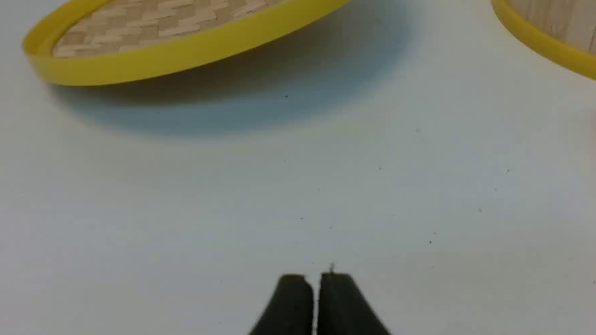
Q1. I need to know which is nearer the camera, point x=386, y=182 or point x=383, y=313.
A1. The closer one is point x=383, y=313.

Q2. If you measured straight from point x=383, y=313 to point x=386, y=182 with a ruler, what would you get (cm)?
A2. I get 8.6 cm.

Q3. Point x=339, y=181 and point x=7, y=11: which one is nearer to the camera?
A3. Point x=339, y=181 sits closer.

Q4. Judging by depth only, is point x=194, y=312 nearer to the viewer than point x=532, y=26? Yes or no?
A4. yes

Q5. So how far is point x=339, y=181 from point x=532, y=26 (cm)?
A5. It's about 19.2 cm.

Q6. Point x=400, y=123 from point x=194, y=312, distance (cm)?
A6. Roughly 17.4 cm in a straight line.

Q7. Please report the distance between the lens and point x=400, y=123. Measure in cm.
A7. 37.3 cm from the camera.

